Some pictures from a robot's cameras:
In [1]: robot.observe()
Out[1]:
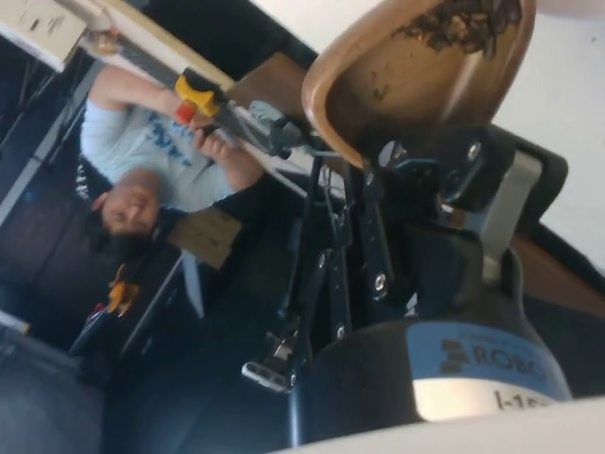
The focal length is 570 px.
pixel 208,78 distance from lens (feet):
3.9
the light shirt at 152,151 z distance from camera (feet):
6.0
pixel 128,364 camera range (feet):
15.2
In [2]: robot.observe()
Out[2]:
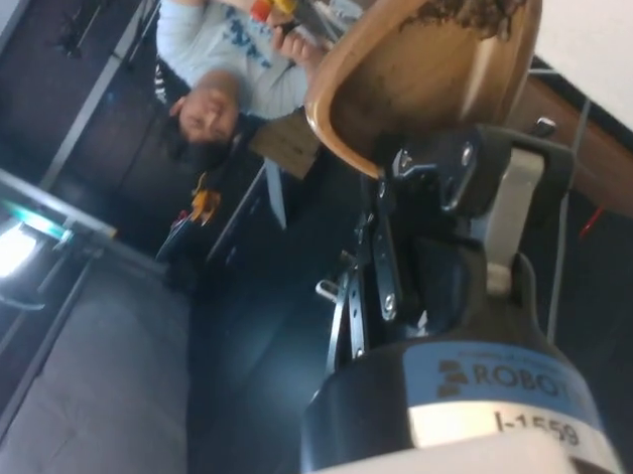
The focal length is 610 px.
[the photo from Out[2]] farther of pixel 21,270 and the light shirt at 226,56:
pixel 21,270
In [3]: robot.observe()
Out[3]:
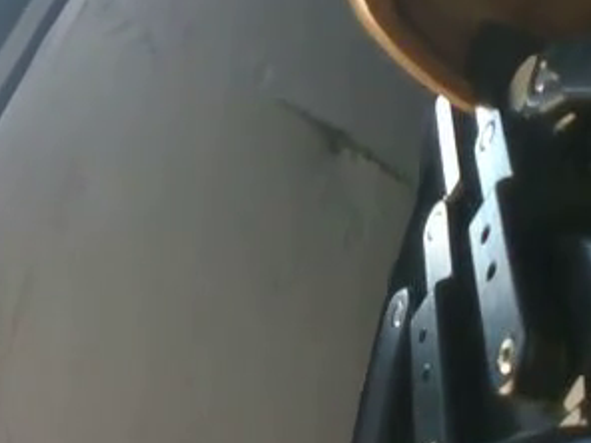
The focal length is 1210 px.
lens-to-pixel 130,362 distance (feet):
6.5
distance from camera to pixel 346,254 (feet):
7.7
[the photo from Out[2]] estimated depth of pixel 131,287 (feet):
15.0
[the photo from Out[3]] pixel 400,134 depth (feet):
8.5
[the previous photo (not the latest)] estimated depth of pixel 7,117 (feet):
15.1
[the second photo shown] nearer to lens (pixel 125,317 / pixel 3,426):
pixel 3,426
